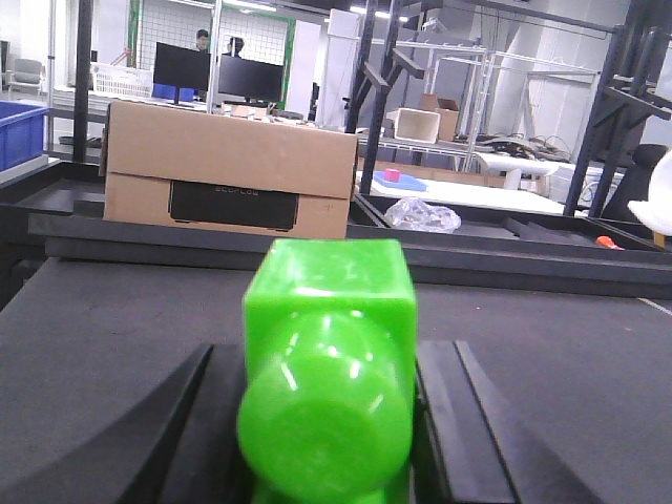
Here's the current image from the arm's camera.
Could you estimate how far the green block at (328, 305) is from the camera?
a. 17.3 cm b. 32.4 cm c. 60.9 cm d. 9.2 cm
d
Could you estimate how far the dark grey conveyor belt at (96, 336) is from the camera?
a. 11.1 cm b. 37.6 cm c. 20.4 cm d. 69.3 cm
d
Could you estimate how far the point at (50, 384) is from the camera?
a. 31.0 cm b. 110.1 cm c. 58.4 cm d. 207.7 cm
c
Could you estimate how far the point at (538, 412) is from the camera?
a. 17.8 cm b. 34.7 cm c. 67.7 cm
c
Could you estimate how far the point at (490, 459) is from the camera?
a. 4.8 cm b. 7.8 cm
b
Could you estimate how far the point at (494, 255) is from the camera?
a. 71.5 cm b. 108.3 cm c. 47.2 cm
b
